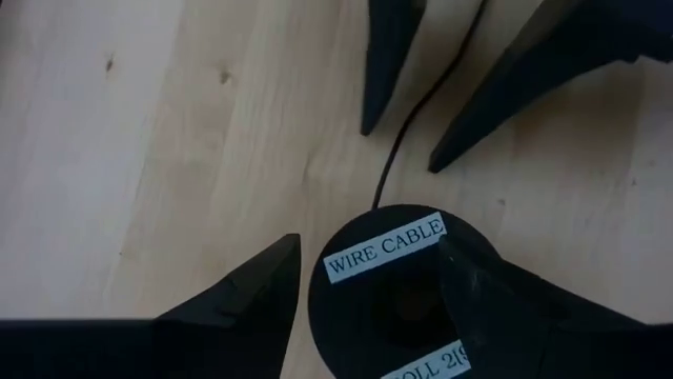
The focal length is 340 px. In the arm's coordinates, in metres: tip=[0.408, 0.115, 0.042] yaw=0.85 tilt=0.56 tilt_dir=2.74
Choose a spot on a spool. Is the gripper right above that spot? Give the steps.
Spool: at (405, 284)
Going straight down, the gripper lands at: (373, 251)
Offset right in the image ~ 0.011 m
Offset up in the image ~ -0.012 m
Image right, in the arm's axes = (cos(yaw), sin(yaw)) = (cos(0.85), sin(0.85)) = (0.660, 0.751)
Image up, in the arm's axes = (-sin(yaw), cos(yaw)) = (-0.751, 0.660)
Move = offset right * image right + offset up * image up = 0.011 * (0.660, 0.751) + (-0.012) * (-0.751, 0.660) = (0.016, 0.000) m
Goal = tip + move = (0.408, 0.115) + (0.016, 0.000) = (0.424, 0.115) m
Distance to move = sqrt(0.016**2 + 0.000**2) = 0.016 m
Lined up (within 0.02 m)? 0.016 < 0.02, so yes
